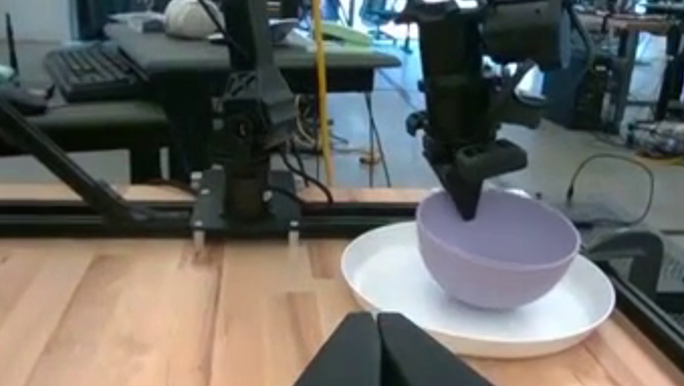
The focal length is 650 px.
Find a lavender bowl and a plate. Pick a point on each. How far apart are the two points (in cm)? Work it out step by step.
Lavender bowl: at (473, 265), depth ≈ 55.1 cm
Plate: at (531, 332), depth ≈ 56.3 cm
Offset across the image ≈ 7.9 cm
Depth offset = 56.3 - 55.1 = 1.2 cm
Straight-line distance = sqrt(offset across the image^2 + depth offset^2) = sqrt(7.9^2 + 1.2^2) = 8.0 cm
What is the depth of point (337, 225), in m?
0.776
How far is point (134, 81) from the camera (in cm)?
108.3
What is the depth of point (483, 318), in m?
0.584
